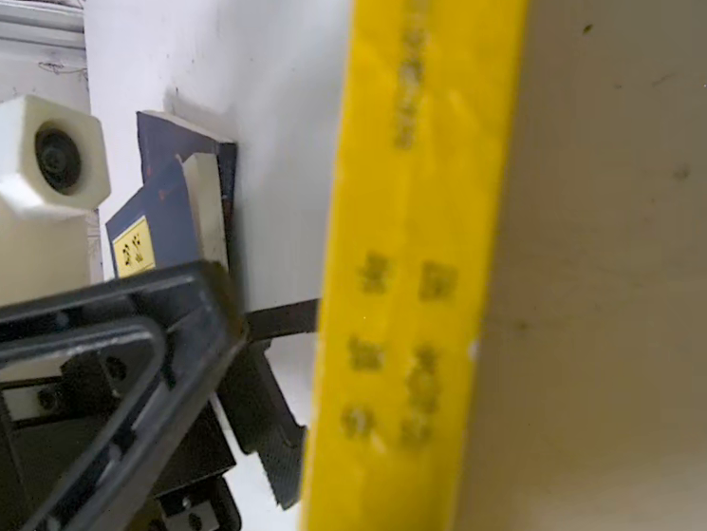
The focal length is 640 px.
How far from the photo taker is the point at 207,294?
11.1 centimetres

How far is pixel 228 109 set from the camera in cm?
33.5

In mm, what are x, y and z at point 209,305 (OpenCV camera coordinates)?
(-25, 6, 111)

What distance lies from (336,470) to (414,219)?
0.024 m

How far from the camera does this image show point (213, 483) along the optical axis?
0.712 ft

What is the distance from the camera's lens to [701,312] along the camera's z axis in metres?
0.124

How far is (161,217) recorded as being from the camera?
35.2cm

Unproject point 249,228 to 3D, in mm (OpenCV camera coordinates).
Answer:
(-52, -17, 315)

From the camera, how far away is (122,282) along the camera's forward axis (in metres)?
0.117

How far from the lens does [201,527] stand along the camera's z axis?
0.668 ft

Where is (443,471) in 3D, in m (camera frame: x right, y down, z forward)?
(0.009, 0.019, 0.062)

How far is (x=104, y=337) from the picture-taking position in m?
0.118

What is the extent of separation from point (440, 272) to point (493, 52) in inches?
0.74

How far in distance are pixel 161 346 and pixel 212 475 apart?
11.5 centimetres

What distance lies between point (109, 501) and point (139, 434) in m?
0.011

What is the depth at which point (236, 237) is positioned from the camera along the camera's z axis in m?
0.331

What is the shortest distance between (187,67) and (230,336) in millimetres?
318
